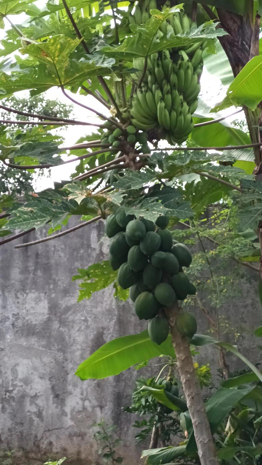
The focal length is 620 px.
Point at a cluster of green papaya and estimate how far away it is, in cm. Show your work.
Pixel: (149, 267)
Endpoints: (123, 208), (182, 334)
Span in pixels = √((182 - 123)² + (334 - 208)²) = 139 px
True span ≈ 74.4 cm
Distance = focal length · true span / span in pixels = 620 · 74.4 / 139 = 331.9 cm
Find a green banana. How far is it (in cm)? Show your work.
Pixel: (187, 80)
Endpoints: (185, 94), (188, 65)
Span in pixels = √((188 - 185)² + (94 - 65)²) = 29 px
True span ≈ 16.1 cm
Distance = focal length · true span / span in pixels = 620 · 16.1 / 29 = 344.2 cm
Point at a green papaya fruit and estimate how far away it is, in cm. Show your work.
Pixel: (146, 306)
Endpoints: (146, 291), (147, 319)
Span in pixels = √((147 - 146)² + (319 - 291)²) = 28 px
True span ≈ 14.7 cm
Distance = focal length · true span / span in pixels = 620 · 14.7 / 28 = 325.5 cm
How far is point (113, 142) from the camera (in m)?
3.632
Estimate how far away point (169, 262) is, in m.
3.259
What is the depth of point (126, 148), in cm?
363.0
